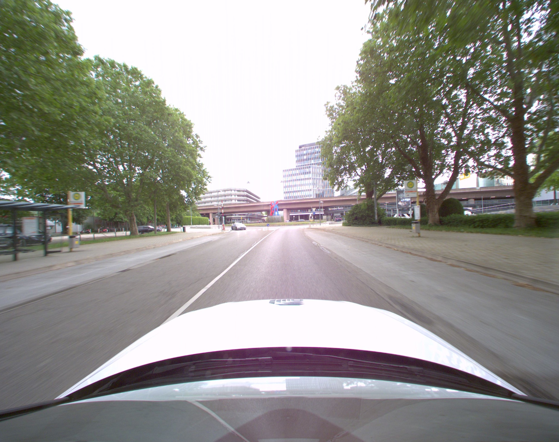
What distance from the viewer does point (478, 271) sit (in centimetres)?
545

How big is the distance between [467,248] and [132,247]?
17851 mm

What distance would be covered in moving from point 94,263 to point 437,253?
1416 cm

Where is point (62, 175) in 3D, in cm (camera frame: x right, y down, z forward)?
(-2126, -421, 2017)

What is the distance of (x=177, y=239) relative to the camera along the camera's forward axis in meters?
19.2

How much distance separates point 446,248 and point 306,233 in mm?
15744

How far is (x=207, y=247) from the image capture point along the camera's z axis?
14047 millimetres

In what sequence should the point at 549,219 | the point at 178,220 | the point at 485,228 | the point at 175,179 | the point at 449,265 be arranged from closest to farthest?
the point at 449,265
the point at 549,219
the point at 485,228
the point at 175,179
the point at 178,220

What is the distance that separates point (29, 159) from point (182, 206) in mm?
22330

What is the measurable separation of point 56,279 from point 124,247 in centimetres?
783

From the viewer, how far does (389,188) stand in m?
31.5

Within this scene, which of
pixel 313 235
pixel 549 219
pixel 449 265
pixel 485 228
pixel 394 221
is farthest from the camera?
pixel 394 221

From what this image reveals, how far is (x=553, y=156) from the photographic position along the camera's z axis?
13310mm

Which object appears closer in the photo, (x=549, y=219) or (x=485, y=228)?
(x=549, y=219)

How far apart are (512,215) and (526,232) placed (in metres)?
2.95

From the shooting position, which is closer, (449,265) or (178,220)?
(449,265)

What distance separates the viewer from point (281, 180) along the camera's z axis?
30554 mm

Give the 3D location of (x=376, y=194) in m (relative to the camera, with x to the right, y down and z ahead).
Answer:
(16.69, -4.45, 37.60)

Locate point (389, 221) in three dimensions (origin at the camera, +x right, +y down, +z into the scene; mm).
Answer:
(14952, 297, 29494)

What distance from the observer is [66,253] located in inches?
454

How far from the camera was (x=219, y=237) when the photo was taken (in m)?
24.4

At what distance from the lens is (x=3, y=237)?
8953 millimetres

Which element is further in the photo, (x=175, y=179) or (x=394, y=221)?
(x=394, y=221)
